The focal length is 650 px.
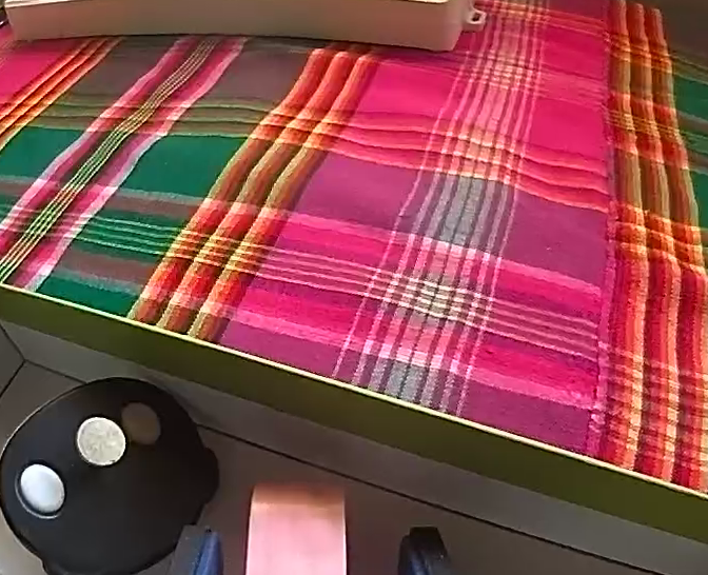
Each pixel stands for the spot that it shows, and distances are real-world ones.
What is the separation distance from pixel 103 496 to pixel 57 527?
0.011 m

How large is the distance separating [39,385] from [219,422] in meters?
0.057

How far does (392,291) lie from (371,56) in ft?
0.442

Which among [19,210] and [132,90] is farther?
[132,90]

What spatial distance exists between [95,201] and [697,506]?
7.74 inches

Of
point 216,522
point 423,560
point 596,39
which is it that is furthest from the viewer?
point 596,39

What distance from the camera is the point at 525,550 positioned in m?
0.121

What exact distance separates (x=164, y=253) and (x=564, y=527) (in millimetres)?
133

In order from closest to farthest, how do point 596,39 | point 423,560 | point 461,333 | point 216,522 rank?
point 423,560, point 216,522, point 461,333, point 596,39

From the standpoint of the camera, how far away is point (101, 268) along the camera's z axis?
0.604ft

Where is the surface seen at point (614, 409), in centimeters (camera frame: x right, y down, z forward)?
(6.4, 2.8, 14.6)

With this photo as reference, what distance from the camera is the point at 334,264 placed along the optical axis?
0.180 m

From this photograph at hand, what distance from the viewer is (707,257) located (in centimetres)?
18.2

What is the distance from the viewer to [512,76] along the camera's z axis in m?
0.253

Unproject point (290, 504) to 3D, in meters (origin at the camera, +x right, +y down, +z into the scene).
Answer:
(-0.011, 0.039, 0.110)

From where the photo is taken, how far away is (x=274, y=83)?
253mm

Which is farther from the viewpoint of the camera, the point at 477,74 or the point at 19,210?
the point at 477,74

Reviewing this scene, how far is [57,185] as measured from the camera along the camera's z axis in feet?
0.712

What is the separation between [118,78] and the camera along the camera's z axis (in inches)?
10.72

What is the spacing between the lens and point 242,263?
0.181 meters

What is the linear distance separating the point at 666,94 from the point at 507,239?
131 mm

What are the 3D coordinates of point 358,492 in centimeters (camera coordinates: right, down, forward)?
(0.1, 4.2, 13.1)
